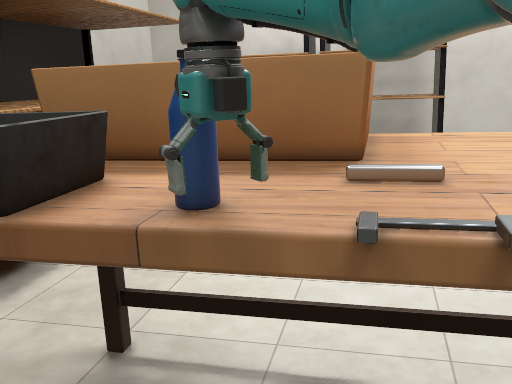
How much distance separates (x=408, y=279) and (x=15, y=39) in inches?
151.56

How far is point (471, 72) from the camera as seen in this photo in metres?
5.332

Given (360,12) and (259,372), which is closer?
(360,12)

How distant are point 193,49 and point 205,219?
225 mm

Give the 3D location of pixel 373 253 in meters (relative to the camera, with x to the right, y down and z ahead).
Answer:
(0.134, 0.070, 0.558)

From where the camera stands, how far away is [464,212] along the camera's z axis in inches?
24.77

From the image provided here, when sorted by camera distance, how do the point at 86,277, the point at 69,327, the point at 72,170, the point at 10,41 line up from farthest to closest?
the point at 10,41
the point at 86,277
the point at 69,327
the point at 72,170

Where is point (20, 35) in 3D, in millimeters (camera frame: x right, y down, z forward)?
(-1769, -1176, 3684)

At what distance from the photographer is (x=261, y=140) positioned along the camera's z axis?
0.588m

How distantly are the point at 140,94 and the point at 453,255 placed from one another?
78.4 cm

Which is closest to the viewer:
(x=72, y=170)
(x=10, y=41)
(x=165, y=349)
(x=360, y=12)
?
(x=360, y=12)

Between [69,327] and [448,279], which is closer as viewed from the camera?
[448,279]

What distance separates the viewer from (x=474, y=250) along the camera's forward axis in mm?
530

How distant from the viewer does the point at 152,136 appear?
1.117m

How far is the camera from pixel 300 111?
1019 mm

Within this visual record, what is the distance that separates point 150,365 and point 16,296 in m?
0.981

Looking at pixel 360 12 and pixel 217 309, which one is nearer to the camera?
pixel 360 12

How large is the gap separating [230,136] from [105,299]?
0.967 meters

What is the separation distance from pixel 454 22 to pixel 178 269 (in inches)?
17.92

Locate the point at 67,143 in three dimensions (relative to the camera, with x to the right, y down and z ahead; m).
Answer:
(-0.312, -0.080, 0.811)

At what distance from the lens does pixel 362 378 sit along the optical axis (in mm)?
1584

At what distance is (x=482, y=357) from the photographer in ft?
5.485

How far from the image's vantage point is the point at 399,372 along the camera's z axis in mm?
1607
